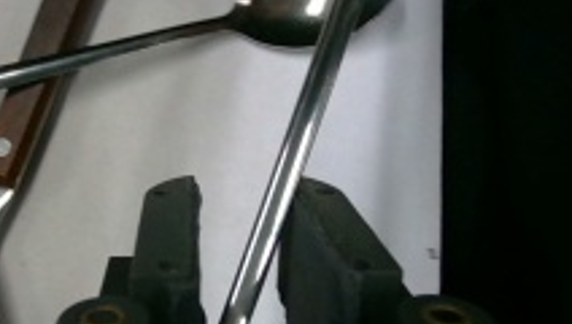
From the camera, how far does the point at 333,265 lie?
0.080 m

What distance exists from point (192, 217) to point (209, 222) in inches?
3.01

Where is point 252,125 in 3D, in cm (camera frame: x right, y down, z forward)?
(-1.1, -1.1, 17.8)

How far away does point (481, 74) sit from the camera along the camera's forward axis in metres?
0.260

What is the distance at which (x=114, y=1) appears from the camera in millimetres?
190

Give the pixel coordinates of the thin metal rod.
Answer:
(295, 144)

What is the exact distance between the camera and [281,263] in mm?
105

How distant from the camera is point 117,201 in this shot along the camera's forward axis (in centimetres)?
16.8

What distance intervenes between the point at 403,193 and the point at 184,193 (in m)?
0.088

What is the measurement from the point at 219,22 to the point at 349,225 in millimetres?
113

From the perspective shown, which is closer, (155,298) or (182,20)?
(155,298)

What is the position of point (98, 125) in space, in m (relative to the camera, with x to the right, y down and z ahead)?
(-0.058, -0.011, 0.175)

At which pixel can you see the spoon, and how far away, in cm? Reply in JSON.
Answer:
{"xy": [160, 33], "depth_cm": 17.7}

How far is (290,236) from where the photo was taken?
98 mm

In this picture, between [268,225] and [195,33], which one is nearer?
[268,225]

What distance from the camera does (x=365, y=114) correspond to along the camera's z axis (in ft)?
0.594

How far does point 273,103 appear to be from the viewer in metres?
0.181

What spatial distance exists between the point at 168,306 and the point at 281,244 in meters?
0.035

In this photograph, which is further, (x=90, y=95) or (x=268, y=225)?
(x=90, y=95)
